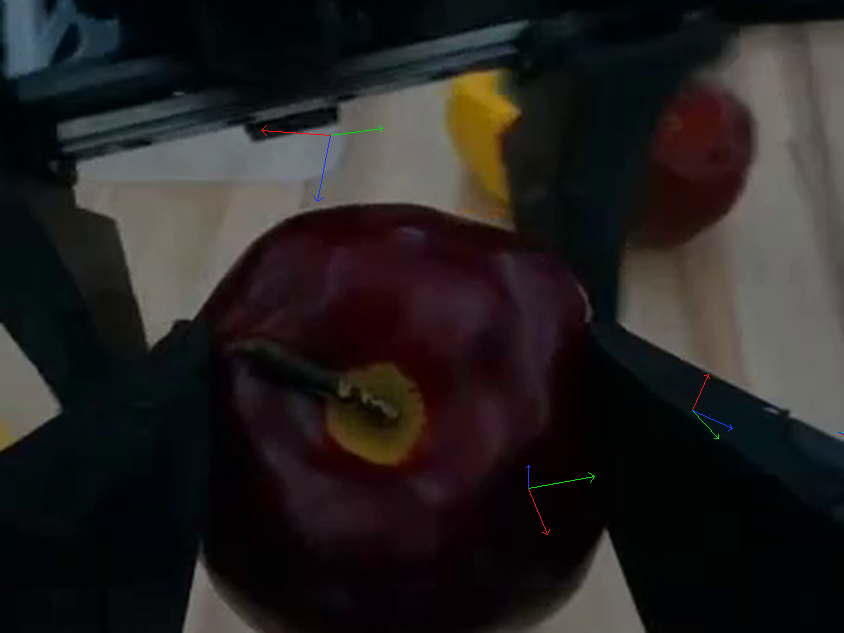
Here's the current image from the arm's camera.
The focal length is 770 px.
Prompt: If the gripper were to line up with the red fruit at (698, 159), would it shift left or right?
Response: Right

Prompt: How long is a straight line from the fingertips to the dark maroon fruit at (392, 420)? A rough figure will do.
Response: 2 cm

